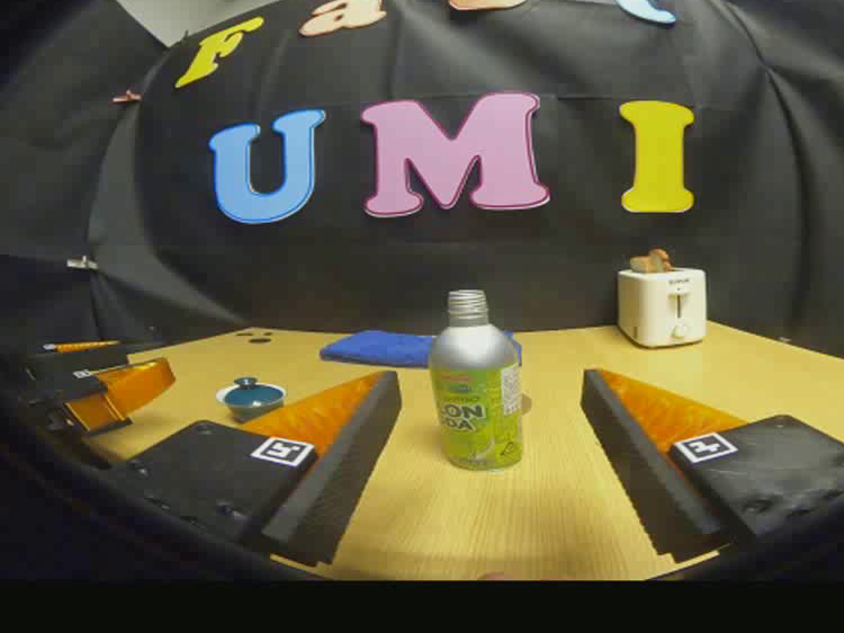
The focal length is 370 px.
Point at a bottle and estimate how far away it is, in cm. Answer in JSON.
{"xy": [474, 384], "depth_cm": 23.8}
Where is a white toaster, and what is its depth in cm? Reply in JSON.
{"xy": [662, 304], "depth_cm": 55.2}
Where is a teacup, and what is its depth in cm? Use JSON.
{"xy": [253, 398], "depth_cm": 31.5}
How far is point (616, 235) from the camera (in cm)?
72.0
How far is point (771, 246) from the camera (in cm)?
69.8
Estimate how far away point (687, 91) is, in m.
0.658
